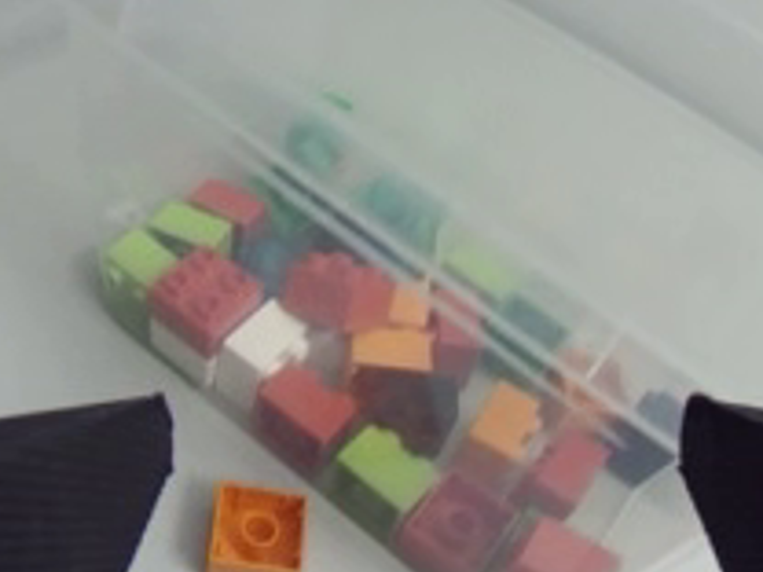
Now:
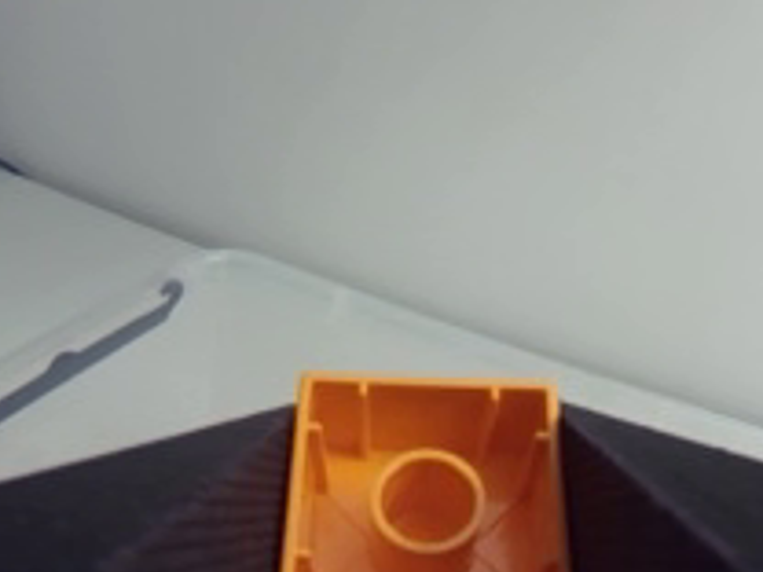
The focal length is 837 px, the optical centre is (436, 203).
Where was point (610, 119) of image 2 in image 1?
out of view
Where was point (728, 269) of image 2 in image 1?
out of view
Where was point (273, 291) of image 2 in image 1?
out of view
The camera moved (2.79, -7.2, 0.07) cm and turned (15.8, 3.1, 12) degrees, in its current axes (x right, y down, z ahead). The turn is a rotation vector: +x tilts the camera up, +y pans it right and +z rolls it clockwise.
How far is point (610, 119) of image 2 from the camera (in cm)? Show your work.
Same point in image 1: out of view, so can't triangulate
Depth: about 56.5 cm
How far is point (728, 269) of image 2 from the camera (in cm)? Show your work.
Same point in image 1: out of view, so can't triangulate
Depth: about 56.4 cm
